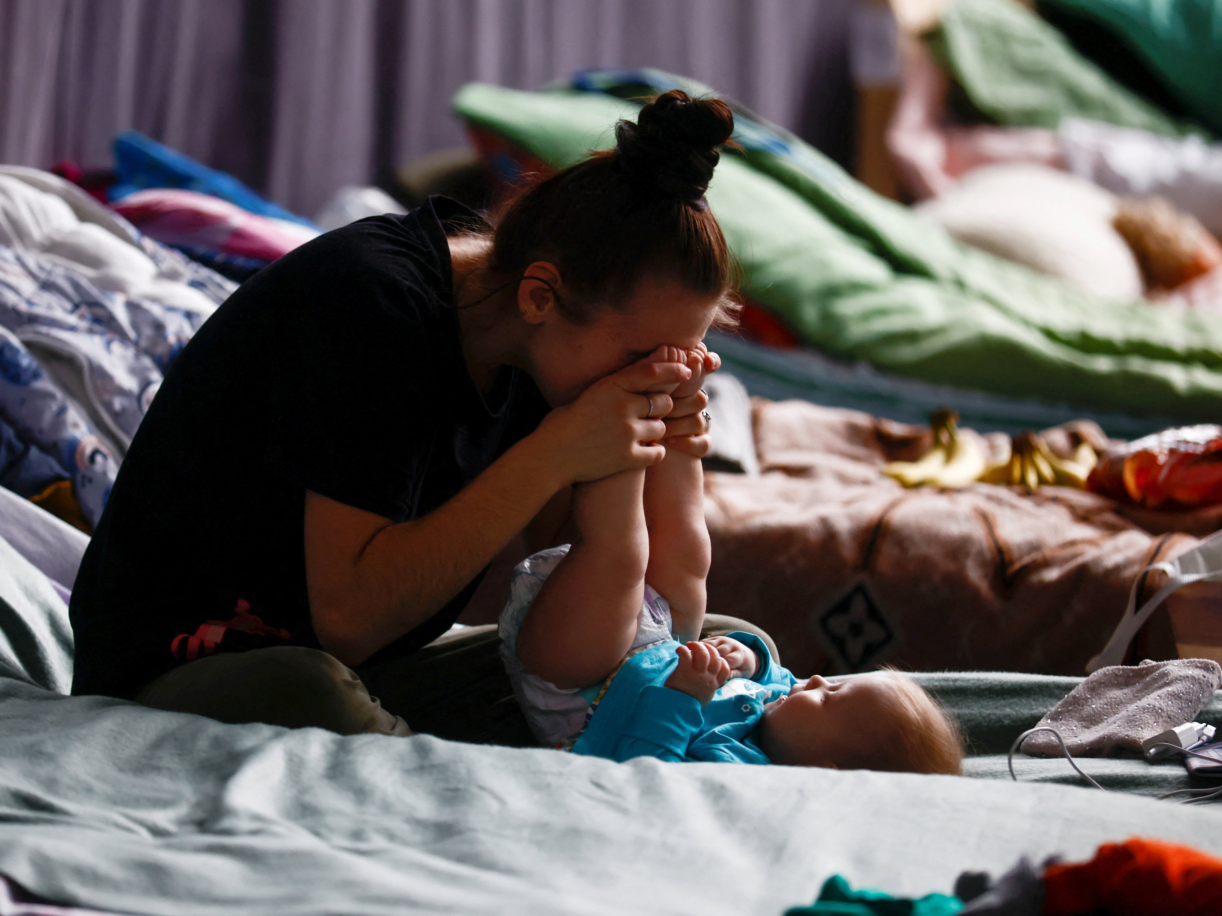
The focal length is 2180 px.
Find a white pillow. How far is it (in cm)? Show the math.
Pixel: (1041, 226)
Endpoints: (921, 202), (1138, 264)
Size in the image = √((1138 - 921)² + (264 - 202)²) = 226 px
True size ≈ 36.7 cm
Distance from the camera = focal length · true size / size in the image = 2180 · 36.7 / 226 = 354.0 cm
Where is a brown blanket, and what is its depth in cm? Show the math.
Pixel: (913, 554)
Endpoints: (713, 520), (1185, 549)
Size in the image = √((1185 - 713)² + (549 - 520)²) = 473 px
True size ≈ 47.3 cm
Distance from the camera = focal length · true size / size in the image = 2180 · 47.3 / 473 = 218.0 cm
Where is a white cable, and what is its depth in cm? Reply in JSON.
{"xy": [1160, 798], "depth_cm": 165.8}
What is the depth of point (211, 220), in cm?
263.0
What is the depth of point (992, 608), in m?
2.142
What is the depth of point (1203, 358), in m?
2.948
